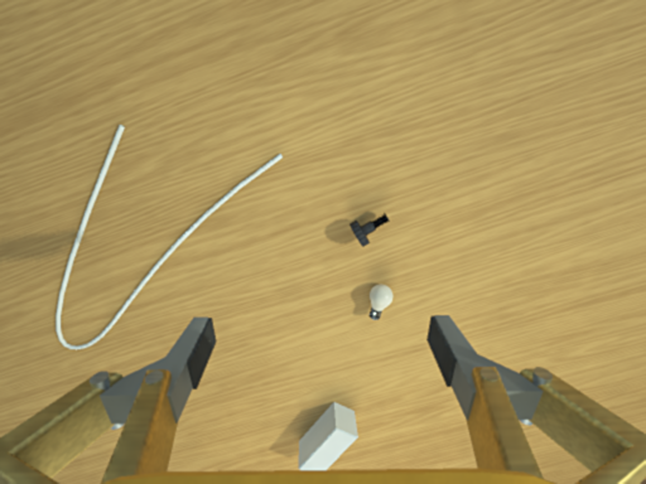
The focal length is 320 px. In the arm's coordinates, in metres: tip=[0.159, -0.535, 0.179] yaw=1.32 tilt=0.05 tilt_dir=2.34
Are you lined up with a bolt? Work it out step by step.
Bolt: at (367, 228)
Spot straight below the gripper: (314, 187)
Offset right in the picture ≈ 0.054 m
Offset up in the picture ≈ -0.039 m
Picture right, in the arm's axes = (cos(yaw), sin(yaw)) = (cos(1.32), sin(1.32)) = (0.248, 0.969)
Picture up, in the arm's axes = (-sin(yaw), cos(yaw)) = (-0.969, 0.248)
Move = offset right · picture right + offset up · picture up = 0.054 · (0.248, 0.969) + (-0.039) · (-0.969, 0.248) = (0.051, 0.043) m
New position = tip + move = (0.159, -0.535) + (0.051, 0.043) = (0.210, -0.492) m
Distance to move = √(0.051² + 0.043²) = 0.067 m
Lined up (within 0.02 m)? 0.067 ≥ 0.02, so no
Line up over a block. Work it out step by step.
Block: at (327, 439)
Spot straight below the gripper: (314, 187)
Offset right in the picture ≈ 0.012 m
Offset up in the picture ≈ -0.325 m
Picture right, in the arm's axes = (cos(yaw), sin(yaw)) = (cos(1.32), sin(1.32)) = (0.248, 0.969)
Picture up, in the arm's axes = (-sin(yaw), cos(yaw)) = (-0.969, 0.248)
Move = offset right · picture right + offset up · picture up = 0.012 · (0.248, 0.969) + (-0.325) · (-0.969, 0.248) = (0.318, -0.069) m
New position = tip + move = (0.159, -0.535) + (0.318, -0.069) = (0.477, -0.604) m
Distance to move = √(0.318² + (-0.069)²) = 0.325 m
Lined up before the move (within 0.02 m)? 0.325 ≥ 0.02, so no
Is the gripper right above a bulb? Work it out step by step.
Bulb: at (379, 300)
Spot straight below the gripper: (314, 187)
Offset right in the picture ≈ 0.071 m
Offset up in the picture ≈ -0.123 m
Picture right, in the arm's axes = (cos(yaw), sin(yaw)) = (cos(1.32), sin(1.32)) = (0.248, 0.969)
Picture up, in the arm's axes = (-sin(yaw), cos(yaw)) = (-0.969, 0.248)
Move = offset right · picture right + offset up · picture up = 0.071 · (0.248, 0.969) + (-0.123) · (-0.969, 0.248) = (0.137, 0.038) m
New position = tip + move = (0.159, -0.535) + (0.137, 0.038) = (0.296, -0.497) m
Distance to move = √(0.137² + 0.038²) = 0.142 m
Lined up (within 0.02 m)? 0.142 ≥ 0.02, so no
